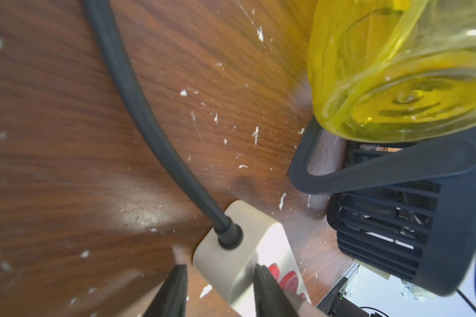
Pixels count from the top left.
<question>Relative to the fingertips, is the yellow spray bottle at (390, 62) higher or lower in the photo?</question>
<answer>higher</answer>
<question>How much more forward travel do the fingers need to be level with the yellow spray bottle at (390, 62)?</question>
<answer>26 mm</answer>
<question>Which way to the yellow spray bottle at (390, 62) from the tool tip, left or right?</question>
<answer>right</answer>
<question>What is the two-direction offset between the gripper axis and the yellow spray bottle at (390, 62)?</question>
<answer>right by 71 mm, up by 85 mm</answer>
